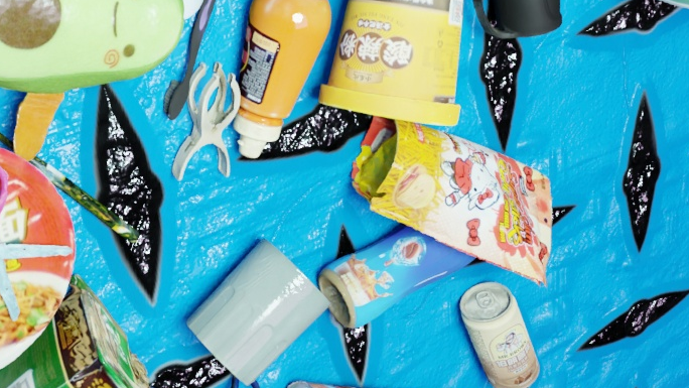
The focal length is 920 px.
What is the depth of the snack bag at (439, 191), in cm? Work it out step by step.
Endpoints: (360, 151), (551, 233)
Real span ≈ 19.5 cm
Apparent span = sqrt((551 - 360)^2 + (233 - 151)^2) = 208 px
Distance from the camera = focal length * real span / apparent span = 920 * 19.5 / 208 = 86.2 cm
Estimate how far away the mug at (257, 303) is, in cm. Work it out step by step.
Endpoints: (212, 355), (299, 269)
Real span ≈ 11.0 cm
Apparent span = sqrt((299 - 212)^2 + (355 - 269)^2) = 122 px
Distance from the camera = focal length * real span / apparent span = 920 * 11.0 / 122 = 83.0 cm
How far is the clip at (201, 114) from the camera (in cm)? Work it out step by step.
Endpoints: (199, 63), (182, 178)
Real span ≈ 9.7 cm
Apparent span = sqrt((199 - 182)^2 + (178 - 63)^2) = 116 px
Distance from the camera = focal length * real span / apparent span = 920 * 9.7 / 116 = 76.9 cm
